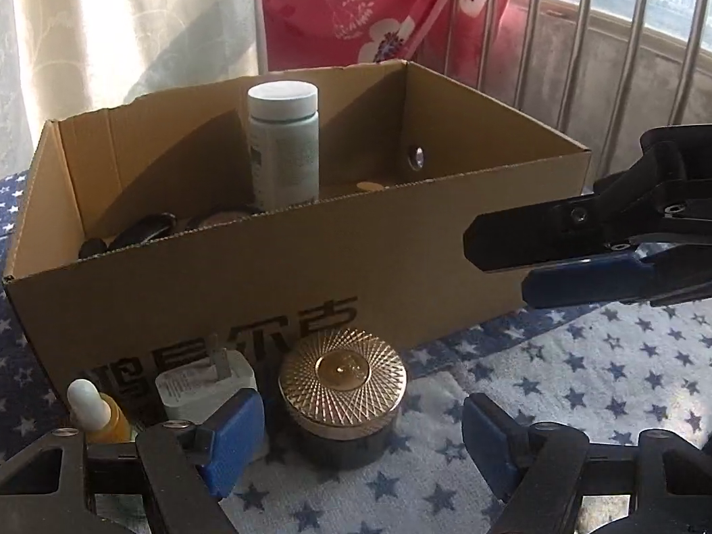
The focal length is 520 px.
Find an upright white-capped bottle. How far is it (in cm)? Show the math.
Location: (284, 140)
Edges: (249, 147), (319, 147)
Size in the image = 319 − 249 = 70 px
Physical size ≈ 4.8 cm
Distance = focal length × physical size / size in the image = 520 × 4.8 / 70 = 35.7 cm
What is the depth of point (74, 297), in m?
0.170
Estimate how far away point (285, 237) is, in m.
0.197
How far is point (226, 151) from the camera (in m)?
0.365
